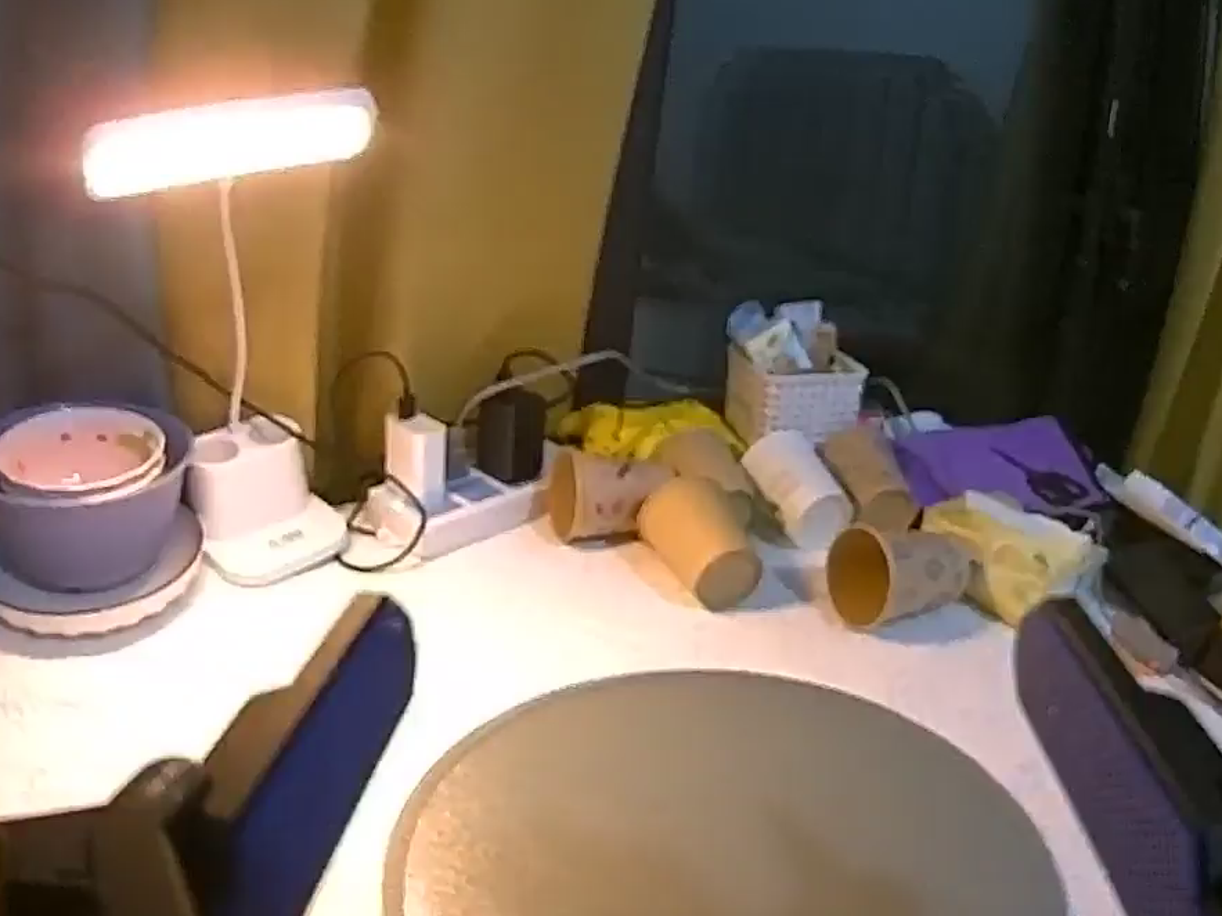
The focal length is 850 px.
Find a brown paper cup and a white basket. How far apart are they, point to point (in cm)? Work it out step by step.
Brown paper cup: at (687, 522), depth ≈ 57.8 cm
White basket: at (764, 403), depth ≈ 71.6 cm
Offset across the image ≈ 10.0 cm
Depth offset = 71.6 - 57.8 = 13.8 cm
Straight-line distance = sqrt(offset across the image^2 + depth offset^2) = sqrt(10.0^2 + 13.8^2) = 17.0 cm
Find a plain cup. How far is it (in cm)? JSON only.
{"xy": [864, 458], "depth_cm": 69.7}
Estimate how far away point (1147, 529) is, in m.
0.669
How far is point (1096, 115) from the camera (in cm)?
115.3
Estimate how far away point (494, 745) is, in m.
0.404
